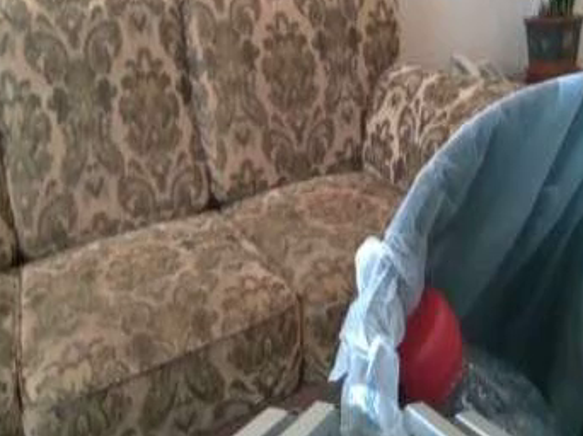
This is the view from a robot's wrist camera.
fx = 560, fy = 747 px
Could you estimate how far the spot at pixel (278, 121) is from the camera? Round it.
It's 176 cm away.

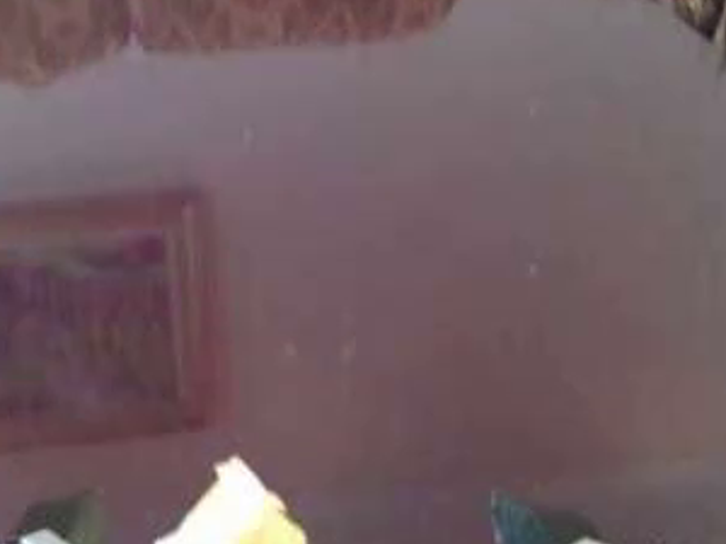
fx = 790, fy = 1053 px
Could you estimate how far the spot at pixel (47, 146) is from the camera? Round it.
It's 47 cm away.

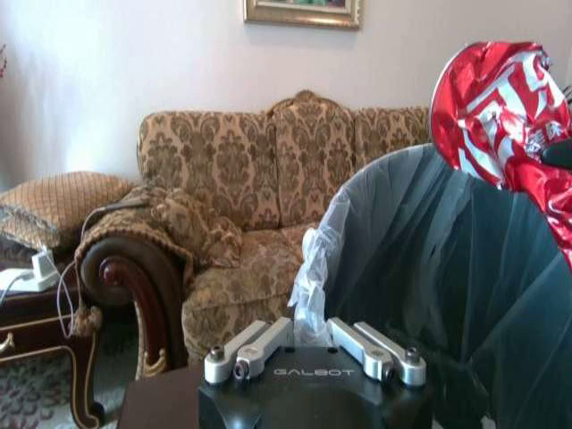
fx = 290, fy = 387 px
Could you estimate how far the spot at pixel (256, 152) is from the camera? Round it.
It's 168 cm away.

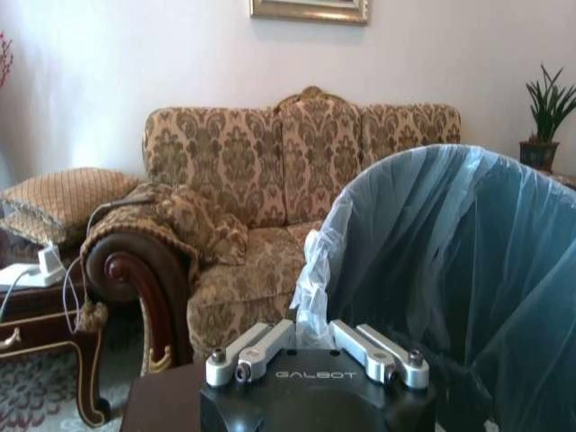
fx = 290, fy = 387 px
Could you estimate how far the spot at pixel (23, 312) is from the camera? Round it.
It's 105 cm away.

